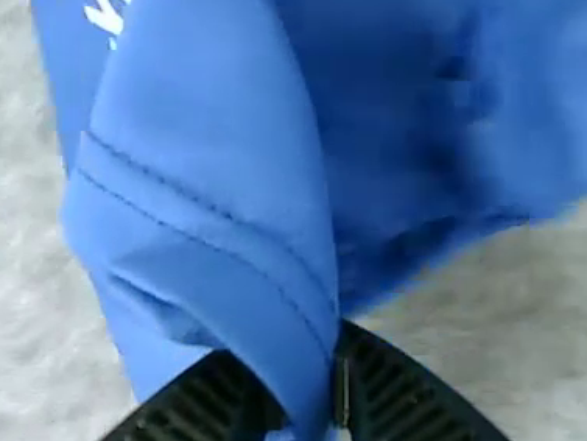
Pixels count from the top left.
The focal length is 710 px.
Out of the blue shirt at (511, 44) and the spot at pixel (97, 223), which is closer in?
spot at pixel (97, 223)
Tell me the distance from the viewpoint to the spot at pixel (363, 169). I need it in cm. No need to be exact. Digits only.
19
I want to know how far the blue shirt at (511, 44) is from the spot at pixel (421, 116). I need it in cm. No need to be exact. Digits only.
3
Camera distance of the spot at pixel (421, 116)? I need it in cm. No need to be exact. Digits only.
19
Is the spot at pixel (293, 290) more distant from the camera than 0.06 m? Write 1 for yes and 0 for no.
1
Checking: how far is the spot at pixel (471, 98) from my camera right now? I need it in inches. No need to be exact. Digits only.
7
